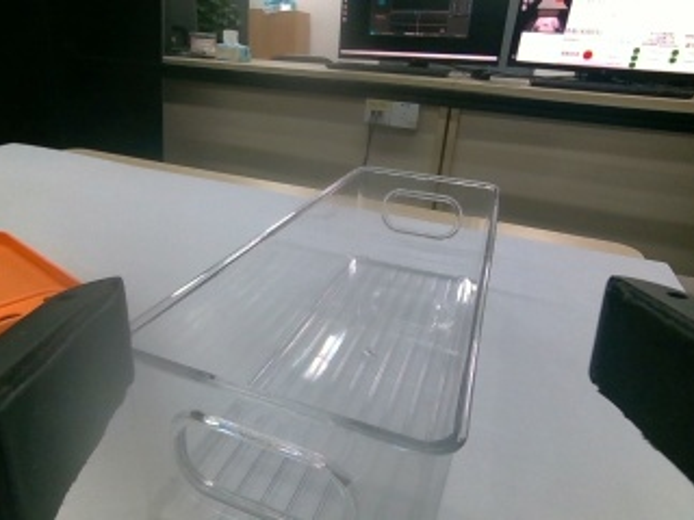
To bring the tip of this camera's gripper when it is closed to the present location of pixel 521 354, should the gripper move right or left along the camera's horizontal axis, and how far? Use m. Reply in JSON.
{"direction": "right", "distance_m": 0.096}

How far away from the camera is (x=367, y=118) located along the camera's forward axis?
1.511 metres

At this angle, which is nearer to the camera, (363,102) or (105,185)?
(105,185)

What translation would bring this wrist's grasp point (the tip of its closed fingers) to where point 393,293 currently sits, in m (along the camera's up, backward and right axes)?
(-0.016, -0.210, 0.029)

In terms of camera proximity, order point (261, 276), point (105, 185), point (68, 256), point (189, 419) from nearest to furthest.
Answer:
point (189, 419), point (261, 276), point (68, 256), point (105, 185)

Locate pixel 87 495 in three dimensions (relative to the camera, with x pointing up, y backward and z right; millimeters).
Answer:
(-86, -165, -94)

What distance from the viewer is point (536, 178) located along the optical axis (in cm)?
147.5

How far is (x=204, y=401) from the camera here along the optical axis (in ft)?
0.404

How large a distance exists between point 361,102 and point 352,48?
46.1 cm

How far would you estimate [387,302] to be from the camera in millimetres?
312

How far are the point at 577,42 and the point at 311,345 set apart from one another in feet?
5.503

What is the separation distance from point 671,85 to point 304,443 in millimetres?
1815

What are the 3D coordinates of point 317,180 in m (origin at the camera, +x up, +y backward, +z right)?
(0.279, -1.660, -0.106)

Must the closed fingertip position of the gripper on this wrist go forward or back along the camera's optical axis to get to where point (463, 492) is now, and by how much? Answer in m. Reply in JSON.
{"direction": "forward", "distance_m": 0.071}

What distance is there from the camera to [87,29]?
4.333 ft

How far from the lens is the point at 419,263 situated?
0.362 meters

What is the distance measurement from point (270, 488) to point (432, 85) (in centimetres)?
125.7

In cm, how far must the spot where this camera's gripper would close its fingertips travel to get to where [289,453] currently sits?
4.5

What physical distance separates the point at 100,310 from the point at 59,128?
1647 mm

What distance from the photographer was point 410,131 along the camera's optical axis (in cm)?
151.3

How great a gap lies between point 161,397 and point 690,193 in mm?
1616

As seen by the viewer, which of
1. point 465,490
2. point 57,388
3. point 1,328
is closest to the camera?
point 57,388

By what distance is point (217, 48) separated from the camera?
181.2 cm

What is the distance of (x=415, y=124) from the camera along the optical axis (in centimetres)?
149.0

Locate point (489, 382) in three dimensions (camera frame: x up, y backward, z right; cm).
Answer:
(-6.3, -24.6, 7.2)

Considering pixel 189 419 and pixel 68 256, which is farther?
pixel 68 256

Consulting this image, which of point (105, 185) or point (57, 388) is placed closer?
point (57, 388)
